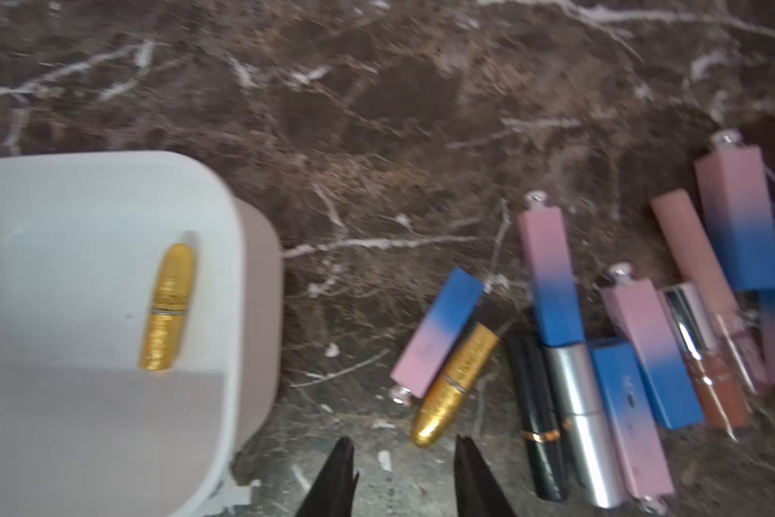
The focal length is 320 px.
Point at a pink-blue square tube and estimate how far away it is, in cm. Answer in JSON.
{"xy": [435, 334], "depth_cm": 18.1}
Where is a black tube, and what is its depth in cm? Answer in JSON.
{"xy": [540, 423], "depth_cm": 17.1}
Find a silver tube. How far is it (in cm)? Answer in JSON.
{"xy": [579, 413], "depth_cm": 16.7}
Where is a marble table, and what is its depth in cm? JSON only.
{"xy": [394, 103], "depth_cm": 21.9}
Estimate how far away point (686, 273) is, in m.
0.178
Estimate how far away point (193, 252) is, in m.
0.221
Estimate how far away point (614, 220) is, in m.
0.195
